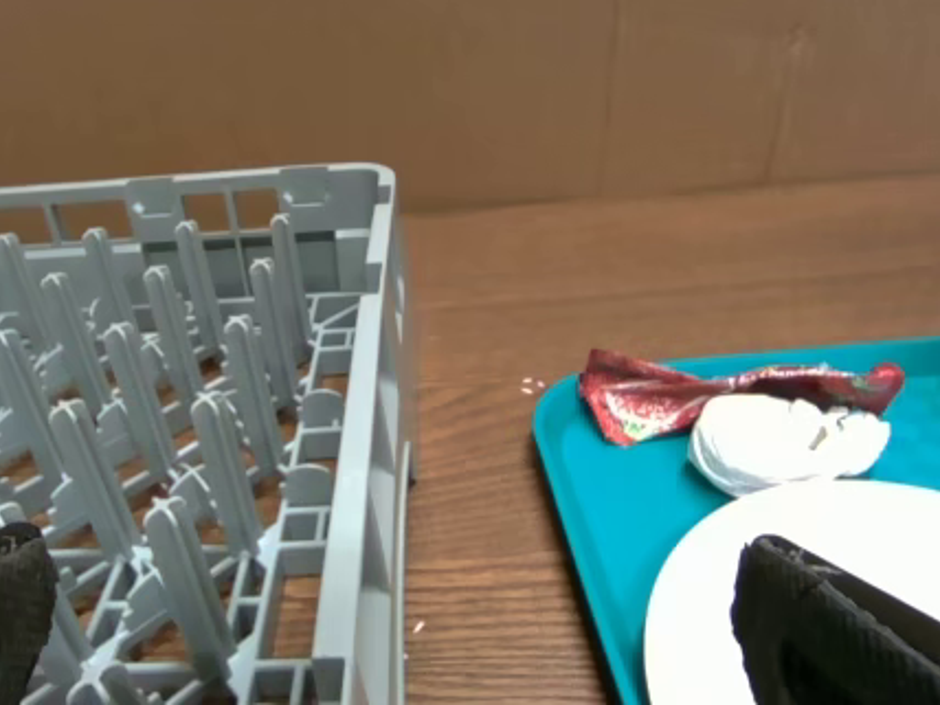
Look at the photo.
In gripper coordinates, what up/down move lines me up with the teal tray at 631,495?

Move 5.6 inches down.

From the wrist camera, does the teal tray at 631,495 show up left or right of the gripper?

Right!

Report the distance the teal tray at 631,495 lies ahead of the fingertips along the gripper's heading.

7.1 inches from the fingertips.

